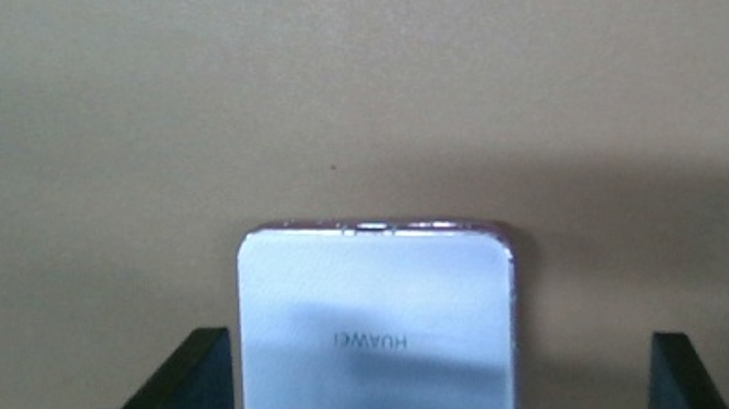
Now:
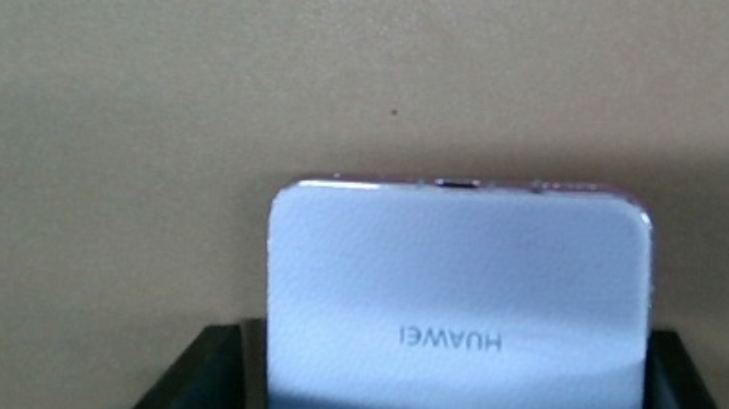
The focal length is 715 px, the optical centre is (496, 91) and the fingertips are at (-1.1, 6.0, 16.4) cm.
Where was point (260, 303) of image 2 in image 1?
[235, 315]
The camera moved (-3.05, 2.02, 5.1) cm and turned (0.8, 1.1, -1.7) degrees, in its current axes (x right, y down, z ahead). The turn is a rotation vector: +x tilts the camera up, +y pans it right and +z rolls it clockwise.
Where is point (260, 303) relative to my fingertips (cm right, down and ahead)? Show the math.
Match in image 1: (235, 315)
Lens distortion: small
Without the rotation = (235, 315) rotated by (-0.8, -1.1, 1.7) degrees = (211, 320)
Shift in x = 211 - 260 = -49 px
Pixels from centre = 211 - 496 = -285 px
Depth = (focal length * move right - pixels from centre * move ahead) / shift = (715 * (-3.05) - (-285) * 5.1) / (-49) = (-2180.75 - (-1453.5)) / (-49) = -727.25 / (-49) = 14.8 cm
Right of the camera = (x - centre x) * depth / focal length = (260 - 496) * 14.8 / 715 = -4.9 cm
Down from the camera = (y - centre y) * depth / focal length = (303 - 91) * 14.8 / 715 = 4.4 cm
From the fingertips = (right, down, depth) - fingertips = (-4.9, 4.4, 14.8) - (-1.1, 6.0, 16.4) = (-3.8, -1.6, -1.6) cm
Between the fingers? maybe
